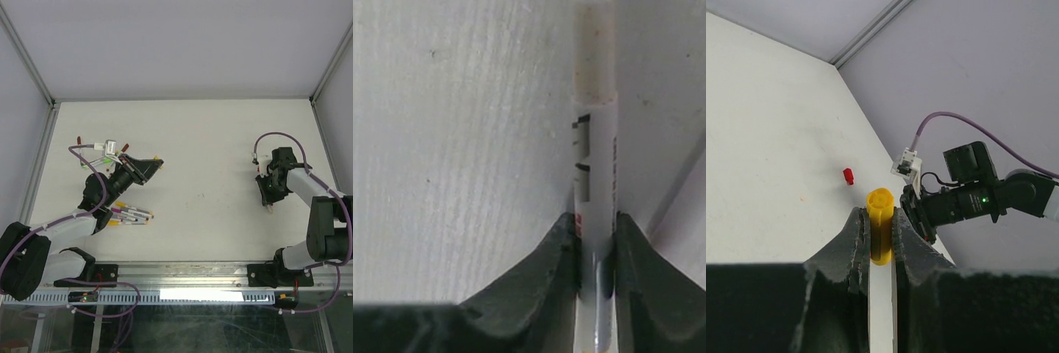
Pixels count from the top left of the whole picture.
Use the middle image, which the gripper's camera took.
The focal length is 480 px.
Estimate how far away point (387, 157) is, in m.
0.139
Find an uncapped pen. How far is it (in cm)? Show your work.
Pixel: (597, 125)
Endpoints: (573, 140), (616, 140)
Size in the image = 616 - 573 = 43 px
Physical size: about 1.1 cm
Distance from the camera = focal length * physical size / size in the image = 480 * 1.1 / 43 = 12.3 cm
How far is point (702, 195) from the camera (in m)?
0.141
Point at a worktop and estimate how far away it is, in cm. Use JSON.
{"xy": [353, 113], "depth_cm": 13.2}
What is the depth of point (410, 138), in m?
0.136
